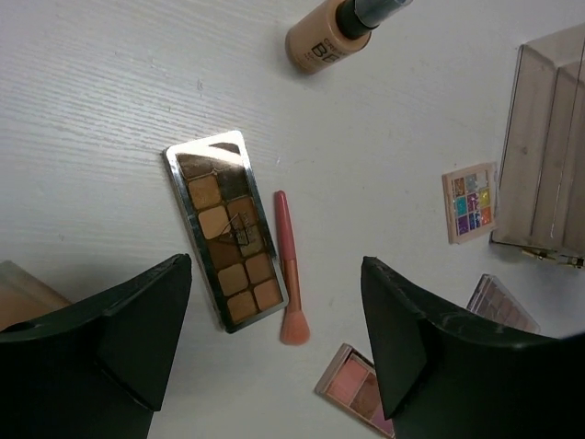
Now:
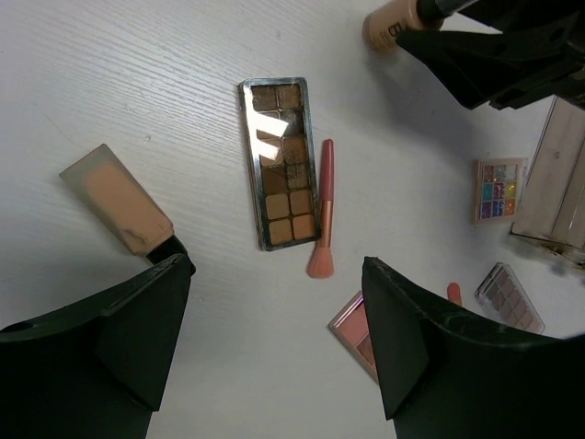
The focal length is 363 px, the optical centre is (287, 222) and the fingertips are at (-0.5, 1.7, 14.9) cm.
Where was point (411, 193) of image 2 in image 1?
[381, 226]
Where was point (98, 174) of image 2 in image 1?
out of view
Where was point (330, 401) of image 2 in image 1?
out of view
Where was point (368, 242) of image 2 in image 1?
[343, 291]
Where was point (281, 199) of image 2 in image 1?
[236, 270]
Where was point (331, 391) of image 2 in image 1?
out of view
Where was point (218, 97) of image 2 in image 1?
[139, 171]
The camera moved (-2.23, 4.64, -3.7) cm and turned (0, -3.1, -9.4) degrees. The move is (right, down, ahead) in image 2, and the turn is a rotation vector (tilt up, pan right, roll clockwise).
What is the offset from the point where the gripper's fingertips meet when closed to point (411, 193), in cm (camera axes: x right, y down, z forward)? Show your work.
Same point in image 1: (381, 226)
Lens distortion: small
With the camera's turn undone = (381, 226) rotated by (0, 3.1, 9.4) degrees = (400, 243)
Parallax in y = 243 - 193 = 50 px
Pixels from centre = 243 - 222 = 21 px
Depth = (focal length * move down - pixels from centre * move ahead) / parallax = (363 * 4.64 - 21 * (-3.7)) / 50 = (1684.32 - (-77.7)) / 50 = 1762.02 / 50 = 35.2 cm
Right of the camera = (x - centre x) * depth / focal length = (411 - 287) * 35.2 / 363 = 12.0 cm
Down from the camera = (y - centre y) * depth / focal length = (193 - 222) * 35.2 / 363 = -2.8 cm
From the fingertips = (right, down, depth) - fingertips = (12.0, -2.8, 35.2) - (-0.5, 1.7, 14.9) = (12.5, -4.5, 20.3) cm
Between the fingers? no
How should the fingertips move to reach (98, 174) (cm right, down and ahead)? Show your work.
Same point in image 1: out of view, so can't triangulate
Depth by eye: about 21.3 cm
Right of the camera = (x - centre x) * depth / focal length = (98 - 287) * 21.3 / 363 = -11.1 cm
Down from the camera = (y - centre y) * depth / focal length = (174 - 222) * 21.3 / 363 = -2.8 cm
From the fingertips = (right, down, depth) - fingertips = (-11.1, -2.8, 21.3) - (-0.5, 1.7, 14.9) = (-10.6, -4.5, 6.4) cm
Between the fingers? no
